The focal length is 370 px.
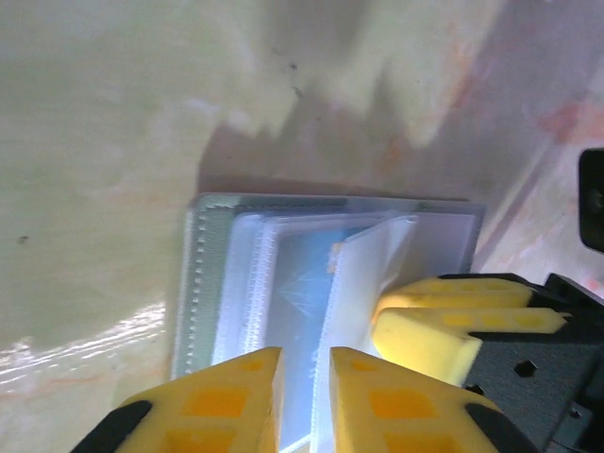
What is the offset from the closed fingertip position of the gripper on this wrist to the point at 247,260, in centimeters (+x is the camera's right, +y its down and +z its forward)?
(-1.6, -2.0, 0.9)

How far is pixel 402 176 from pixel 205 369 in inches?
4.28

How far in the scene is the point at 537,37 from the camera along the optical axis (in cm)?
18.4

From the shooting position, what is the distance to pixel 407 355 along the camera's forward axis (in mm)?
133

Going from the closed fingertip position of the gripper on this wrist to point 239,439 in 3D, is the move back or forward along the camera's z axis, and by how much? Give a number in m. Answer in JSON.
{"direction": "back", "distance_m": 0.040}

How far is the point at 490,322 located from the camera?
0.127 metres

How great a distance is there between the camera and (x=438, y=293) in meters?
0.160

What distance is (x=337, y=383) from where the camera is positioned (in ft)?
0.248

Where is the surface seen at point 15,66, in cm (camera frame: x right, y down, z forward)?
(-5.5, -3.1, 7.0)

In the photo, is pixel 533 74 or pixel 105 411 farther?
pixel 533 74

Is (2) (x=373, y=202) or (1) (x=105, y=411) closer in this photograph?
(1) (x=105, y=411)

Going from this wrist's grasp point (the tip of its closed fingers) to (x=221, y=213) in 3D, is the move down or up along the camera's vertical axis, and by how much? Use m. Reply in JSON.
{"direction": "up", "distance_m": 0.033}

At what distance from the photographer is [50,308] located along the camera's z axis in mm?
87

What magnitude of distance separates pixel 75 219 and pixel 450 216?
0.153 meters

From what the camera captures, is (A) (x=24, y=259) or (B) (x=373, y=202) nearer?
(A) (x=24, y=259)

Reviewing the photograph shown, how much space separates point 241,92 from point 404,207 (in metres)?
0.084

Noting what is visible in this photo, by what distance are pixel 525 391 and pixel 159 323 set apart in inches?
4.51

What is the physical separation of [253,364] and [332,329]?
61mm

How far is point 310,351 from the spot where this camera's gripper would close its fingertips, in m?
0.041

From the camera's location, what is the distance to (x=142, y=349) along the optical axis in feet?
0.342

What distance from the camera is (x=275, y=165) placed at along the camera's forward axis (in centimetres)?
11.3

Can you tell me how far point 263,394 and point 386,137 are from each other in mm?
103

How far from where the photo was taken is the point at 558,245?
0.998 feet

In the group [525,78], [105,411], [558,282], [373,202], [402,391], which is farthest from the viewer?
[525,78]

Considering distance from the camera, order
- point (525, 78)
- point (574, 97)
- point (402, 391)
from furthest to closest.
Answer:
point (574, 97) → point (525, 78) → point (402, 391)

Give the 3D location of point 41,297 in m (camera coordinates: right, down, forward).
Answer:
(-0.060, 0.017, 0.085)

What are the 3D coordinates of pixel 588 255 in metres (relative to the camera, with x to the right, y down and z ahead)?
(0.290, 0.029, 0.372)
